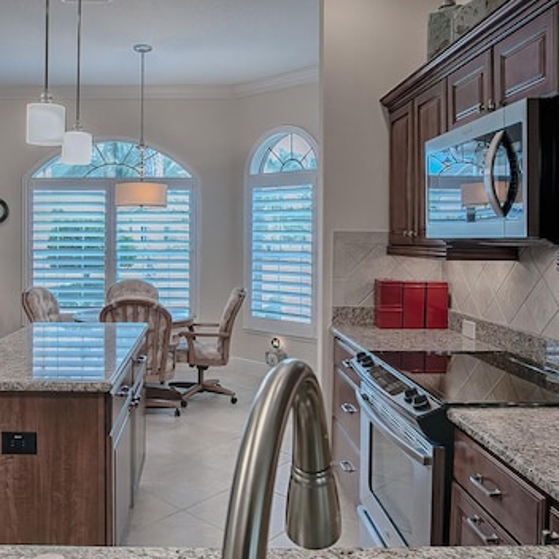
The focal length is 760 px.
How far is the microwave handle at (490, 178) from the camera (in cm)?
258.0
